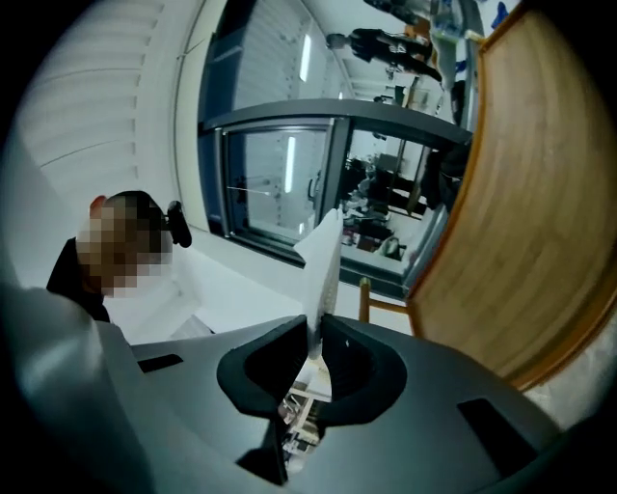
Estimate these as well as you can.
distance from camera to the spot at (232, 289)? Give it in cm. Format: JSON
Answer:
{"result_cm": 102.2}
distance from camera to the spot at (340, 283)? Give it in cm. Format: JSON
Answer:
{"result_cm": 89.9}
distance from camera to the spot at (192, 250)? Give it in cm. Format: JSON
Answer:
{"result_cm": 103.0}
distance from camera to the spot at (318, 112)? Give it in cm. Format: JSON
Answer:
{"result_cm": 51.4}
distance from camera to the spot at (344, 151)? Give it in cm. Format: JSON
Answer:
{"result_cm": 59.5}
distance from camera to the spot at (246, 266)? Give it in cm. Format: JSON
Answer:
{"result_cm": 93.0}
